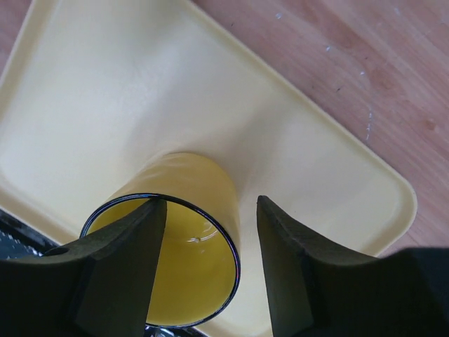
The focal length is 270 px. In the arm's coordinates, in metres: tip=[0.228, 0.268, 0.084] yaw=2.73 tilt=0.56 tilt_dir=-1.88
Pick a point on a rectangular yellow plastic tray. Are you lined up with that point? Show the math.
Rectangular yellow plastic tray: pixel (114, 84)
Going straight down, the gripper lands at: (210, 202)
Gap right in the picture ≈ -0.077 m
Gap up in the picture ≈ 0.060 m
Picture right, in the arm's axes = (cos(yaw), sin(yaw)) = (cos(2.73), sin(2.73)) = (-0.916, 0.400)
Picture up, in the arm's axes = (-sin(yaw), cos(yaw)) = (-0.400, -0.916)
Move = gap right · picture right + gap up · picture up = -0.077 · (-0.916, 0.400) + 0.060 · (-0.400, -0.916) = (0.047, -0.086) m
Goal = tip + move = (0.228, 0.268) + (0.047, -0.086) = (0.275, 0.182) m
Length of the move = √(0.047² + (-0.086)²) = 0.098 m
Lined up (within 0.02 m)? 0.098 ≥ 0.02, so no
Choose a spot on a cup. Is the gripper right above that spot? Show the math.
Cup: pixel (197, 279)
Going straight down, the gripper lands at: (210, 202)
Gap right in the picture ≈ -0.009 m
Gap up in the picture ≈ -0.054 m
Picture right, in the arm's axes = (cos(yaw), sin(yaw)) = (cos(2.73), sin(2.73)) = (-0.916, 0.400)
Picture up, in the arm's axes = (-sin(yaw), cos(yaw)) = (-0.400, -0.916)
Move = gap right · picture right + gap up · picture up = -0.009 · (-0.916, 0.400) + (-0.054) · (-0.400, -0.916) = (0.030, 0.046) m
Goal = tip + move = (0.228, 0.268) + (0.030, 0.046) = (0.258, 0.314) m
Length of the move = √(0.030² + 0.046²) = 0.055 m
Lined up (within 0.02 m)? 0.055 ≥ 0.02, so no
